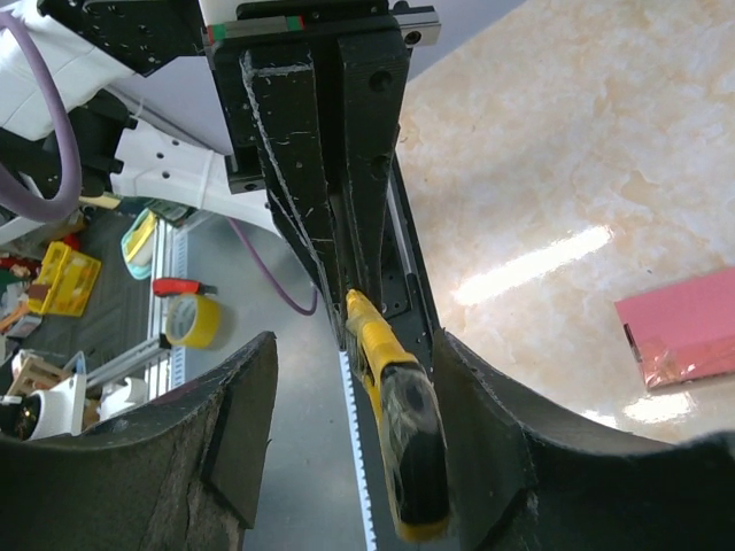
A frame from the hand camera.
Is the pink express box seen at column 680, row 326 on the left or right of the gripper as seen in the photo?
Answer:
right
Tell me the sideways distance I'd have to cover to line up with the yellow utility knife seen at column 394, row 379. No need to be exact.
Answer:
right: 1 cm
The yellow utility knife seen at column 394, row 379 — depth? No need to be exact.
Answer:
~9 cm
